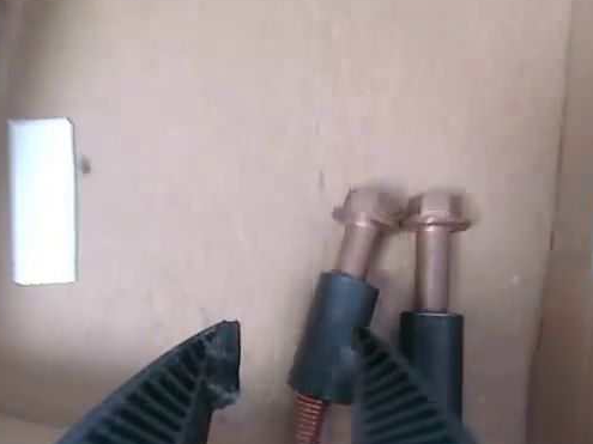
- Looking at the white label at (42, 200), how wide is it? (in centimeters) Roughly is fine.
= 2
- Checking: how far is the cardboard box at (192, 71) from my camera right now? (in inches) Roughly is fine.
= 7
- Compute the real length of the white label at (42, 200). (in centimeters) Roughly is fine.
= 5
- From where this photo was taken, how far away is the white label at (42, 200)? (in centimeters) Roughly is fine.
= 17
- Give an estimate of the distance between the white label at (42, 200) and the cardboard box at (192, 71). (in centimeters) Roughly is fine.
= 6
